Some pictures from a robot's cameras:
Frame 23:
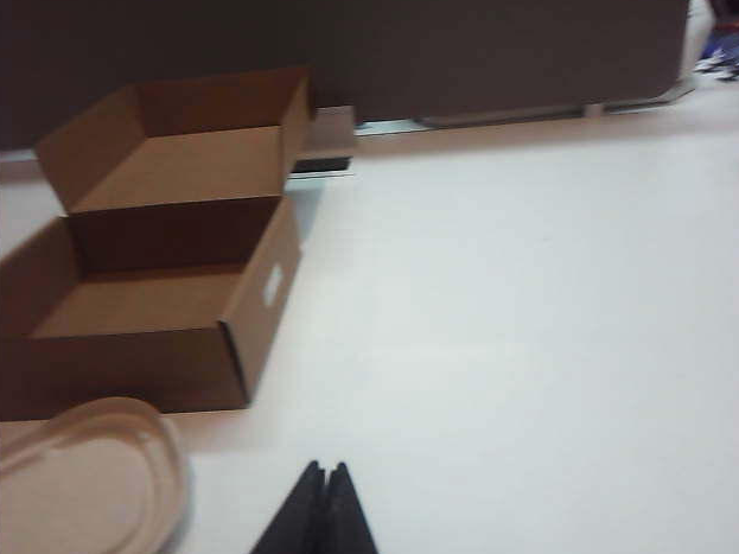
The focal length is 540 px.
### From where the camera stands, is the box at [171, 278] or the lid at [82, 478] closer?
The lid

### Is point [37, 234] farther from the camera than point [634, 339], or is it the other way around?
Point [37, 234]

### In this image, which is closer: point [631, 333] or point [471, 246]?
Point [631, 333]

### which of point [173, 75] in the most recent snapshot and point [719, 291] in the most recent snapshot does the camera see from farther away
Point [173, 75] in the most recent snapshot

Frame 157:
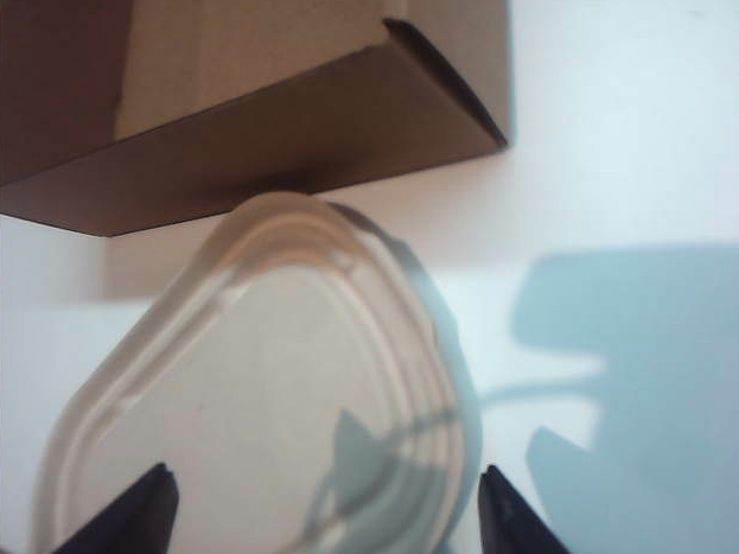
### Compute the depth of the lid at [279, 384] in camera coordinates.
Approx. 18.0 cm

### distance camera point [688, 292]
Approx. 12.2 cm

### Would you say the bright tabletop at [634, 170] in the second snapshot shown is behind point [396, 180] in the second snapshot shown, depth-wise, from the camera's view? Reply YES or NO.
NO

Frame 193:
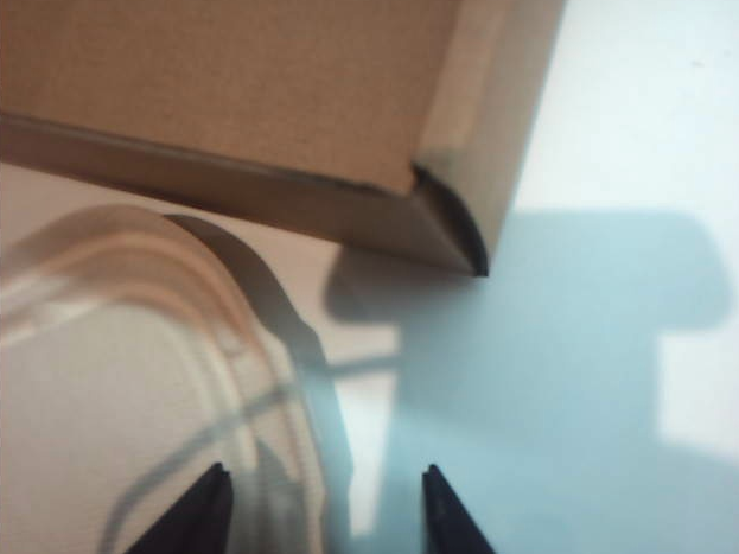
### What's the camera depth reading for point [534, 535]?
Approx. 10.6 cm

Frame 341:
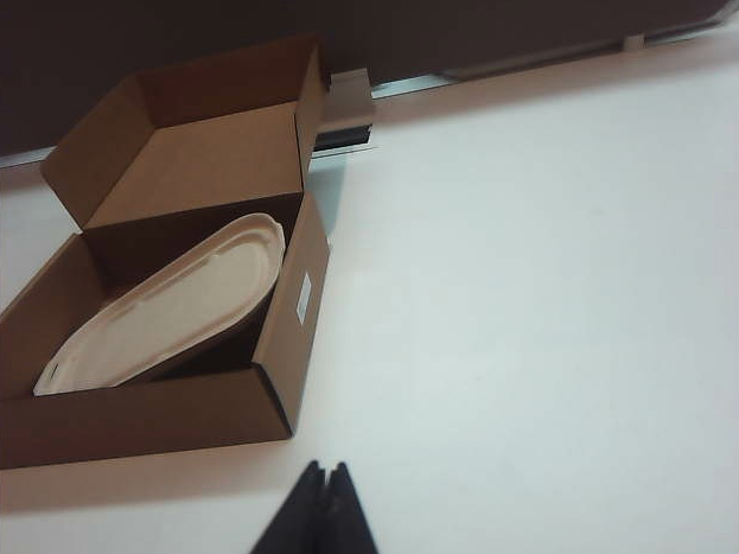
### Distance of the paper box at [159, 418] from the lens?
Approx. 30.0 cm

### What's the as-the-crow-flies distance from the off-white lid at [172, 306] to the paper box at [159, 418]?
Approx. 10.7 cm

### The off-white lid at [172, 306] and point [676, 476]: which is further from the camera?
The off-white lid at [172, 306]

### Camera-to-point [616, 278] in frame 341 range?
Approx. 35.3 cm

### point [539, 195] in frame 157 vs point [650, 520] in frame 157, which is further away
Point [539, 195] in frame 157

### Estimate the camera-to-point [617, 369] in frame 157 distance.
Approx. 12.8 cm

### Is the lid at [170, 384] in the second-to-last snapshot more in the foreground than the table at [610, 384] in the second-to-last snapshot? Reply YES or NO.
NO

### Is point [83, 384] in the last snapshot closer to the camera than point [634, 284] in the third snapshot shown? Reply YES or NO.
NO

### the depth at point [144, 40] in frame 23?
Approx. 73.0 cm

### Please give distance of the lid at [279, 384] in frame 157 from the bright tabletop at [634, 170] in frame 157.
Approx. 12.3 cm

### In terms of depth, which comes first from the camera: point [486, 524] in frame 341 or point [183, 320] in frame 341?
Point [486, 524] in frame 341

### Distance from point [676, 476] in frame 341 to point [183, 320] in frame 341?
Approx. 29.6 cm

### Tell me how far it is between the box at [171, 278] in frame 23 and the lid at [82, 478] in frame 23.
Approx. 21.5 cm

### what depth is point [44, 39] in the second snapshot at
Approx. 24.1 cm

